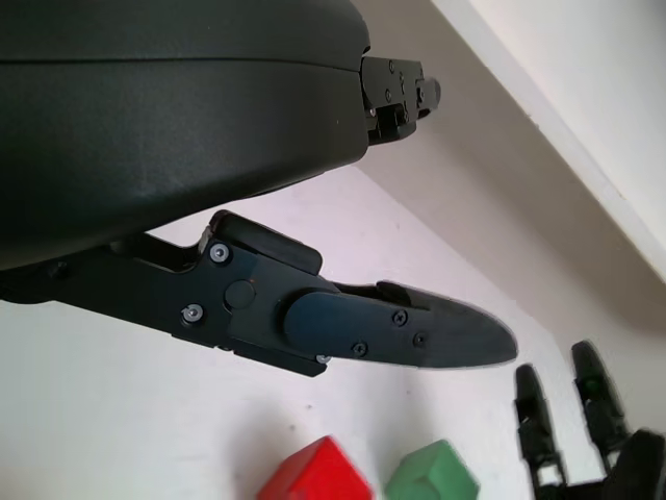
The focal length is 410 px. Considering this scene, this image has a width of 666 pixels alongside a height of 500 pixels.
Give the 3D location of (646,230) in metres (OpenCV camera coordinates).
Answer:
(0.424, -0.022, 0.546)

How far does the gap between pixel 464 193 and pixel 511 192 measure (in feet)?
0.204

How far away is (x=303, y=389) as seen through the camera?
0.979 ft

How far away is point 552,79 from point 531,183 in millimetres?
136

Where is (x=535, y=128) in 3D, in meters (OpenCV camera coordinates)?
(0.244, -0.142, 0.488)

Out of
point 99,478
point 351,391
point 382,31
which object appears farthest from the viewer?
point 382,31

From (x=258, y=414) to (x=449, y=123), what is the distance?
41.5cm

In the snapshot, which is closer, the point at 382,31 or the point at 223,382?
the point at 223,382

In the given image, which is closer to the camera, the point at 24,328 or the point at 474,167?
the point at 24,328

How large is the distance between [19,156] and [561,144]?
1.808ft

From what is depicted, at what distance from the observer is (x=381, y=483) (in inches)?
12.06

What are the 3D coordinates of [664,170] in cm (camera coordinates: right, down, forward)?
(43.4, -10.0, 52.9)

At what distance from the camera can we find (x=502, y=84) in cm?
45.4

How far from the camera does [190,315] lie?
3.19 inches

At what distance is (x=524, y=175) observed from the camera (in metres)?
0.539

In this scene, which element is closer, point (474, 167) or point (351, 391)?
point (351, 391)

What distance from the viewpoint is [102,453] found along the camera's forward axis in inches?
7.87

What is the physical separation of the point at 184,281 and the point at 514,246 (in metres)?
0.631

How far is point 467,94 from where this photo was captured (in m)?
0.483

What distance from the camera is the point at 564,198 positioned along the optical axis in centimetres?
54.5

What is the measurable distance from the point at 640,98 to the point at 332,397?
509 mm

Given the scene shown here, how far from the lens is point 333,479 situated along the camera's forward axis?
213mm

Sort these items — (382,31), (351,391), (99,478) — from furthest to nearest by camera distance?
(382,31) → (351,391) → (99,478)
